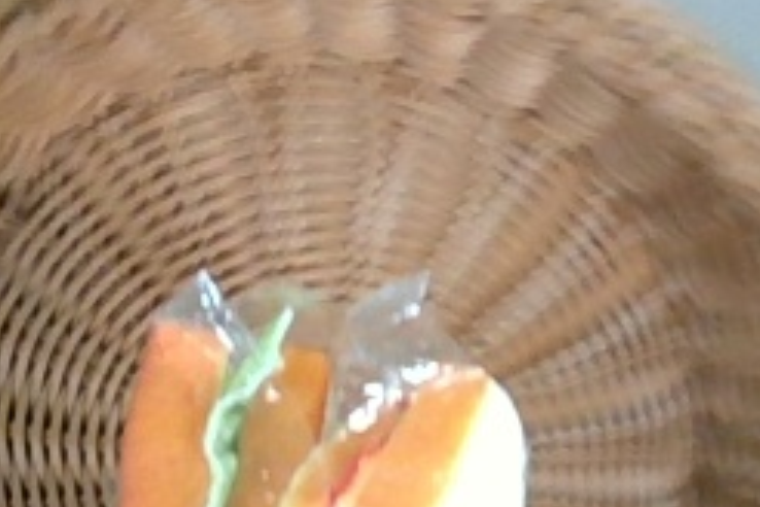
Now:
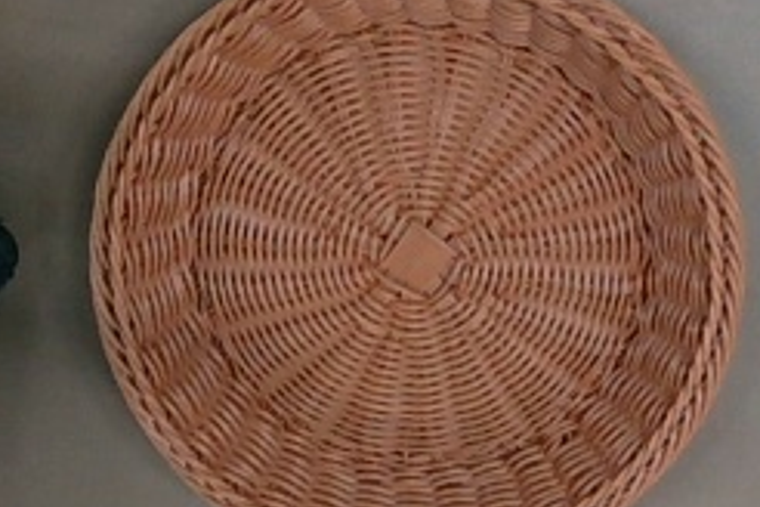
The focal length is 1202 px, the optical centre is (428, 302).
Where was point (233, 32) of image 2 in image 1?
out of view
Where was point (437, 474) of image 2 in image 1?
out of view
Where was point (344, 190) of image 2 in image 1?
hidden
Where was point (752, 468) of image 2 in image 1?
out of view
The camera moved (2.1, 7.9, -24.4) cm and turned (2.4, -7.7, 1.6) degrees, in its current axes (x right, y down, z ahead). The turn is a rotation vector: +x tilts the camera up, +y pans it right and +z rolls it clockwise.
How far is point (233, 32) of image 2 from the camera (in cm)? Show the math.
Match in image 1: out of view, so can't triangulate
Depth ~ 51.4 cm
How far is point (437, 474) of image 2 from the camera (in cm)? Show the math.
Match in image 1: out of view, so can't triangulate
Depth ~ 59.4 cm
